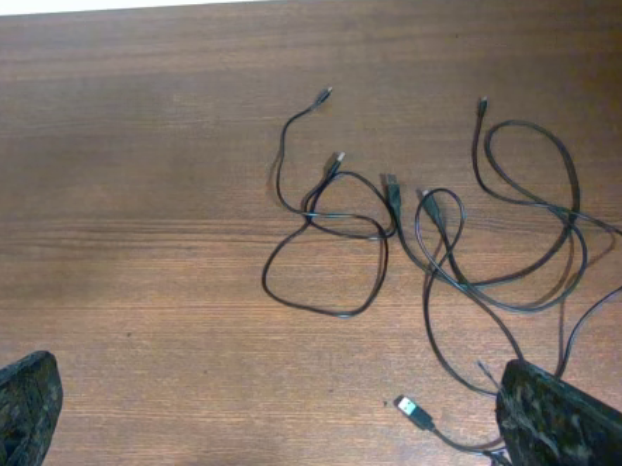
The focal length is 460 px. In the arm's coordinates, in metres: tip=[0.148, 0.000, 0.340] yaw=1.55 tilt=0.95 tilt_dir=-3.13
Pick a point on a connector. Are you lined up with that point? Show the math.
Connector: pixel (404, 403)
Spot straight below the gripper: (301, 451)
Offset right in the image ≈ 0.094 m
Offset up in the image ≈ 0.039 m
Image right, in the arm's axes = (cos(yaw), sin(yaw)) = (cos(1.55), sin(1.55)) = (0.021, 1.000)
Image up, in the arm's axes = (-sin(yaw), cos(yaw)) = (-1.000, 0.021)
Move = offset right × image right + offset up × image up = 0.094 × (0.021, 1.000) + 0.039 × (-1.000, 0.021) = (-0.037, 0.095) m
Target = tip + move = (0.148, 0.000) + (-0.037, 0.095) = (0.111, 0.095) m
Length of the move = √((-0.037)² + 0.095²) = 0.102 m
Lined up (within 0.02 m)? 0.102 ≥ 0.02, so no
